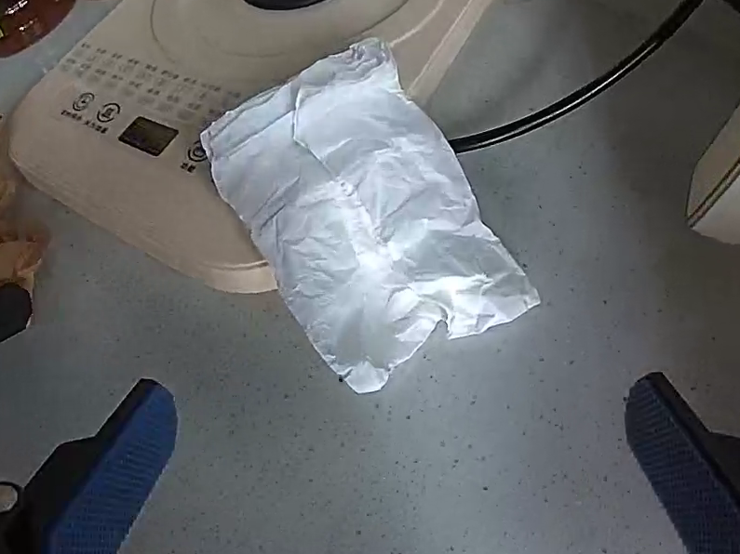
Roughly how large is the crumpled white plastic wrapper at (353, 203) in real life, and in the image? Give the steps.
Physical size ~ 9.1 cm
Opposite edges: (283, 84), (432, 334)
Size in the image = sqrt((432 - 283)**2 + (334 - 84)**2) = 291 px
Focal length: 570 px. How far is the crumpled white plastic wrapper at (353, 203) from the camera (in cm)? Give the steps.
Depth = focal length * physical size / size in the image = 570 * 9.1 / 291 = 17.8 cm
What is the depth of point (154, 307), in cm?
19.4
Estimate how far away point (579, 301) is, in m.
0.190
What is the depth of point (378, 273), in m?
0.173
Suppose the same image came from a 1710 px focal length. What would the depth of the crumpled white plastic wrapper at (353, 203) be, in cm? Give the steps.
Depth = focal length * physical size / size in the image = 1710 * 9.1 / 291 = 53.5 cm
